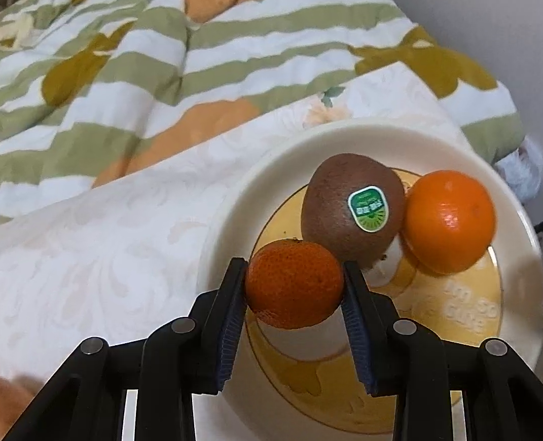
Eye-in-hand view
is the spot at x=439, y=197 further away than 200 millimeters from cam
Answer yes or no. no
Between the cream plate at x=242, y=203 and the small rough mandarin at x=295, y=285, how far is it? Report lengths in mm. 68 millimeters
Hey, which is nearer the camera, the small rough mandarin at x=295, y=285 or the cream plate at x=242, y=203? the small rough mandarin
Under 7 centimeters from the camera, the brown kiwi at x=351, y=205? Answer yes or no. no
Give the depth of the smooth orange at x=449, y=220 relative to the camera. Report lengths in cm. 14 centimeters
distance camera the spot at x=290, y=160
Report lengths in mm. 167 millimeters
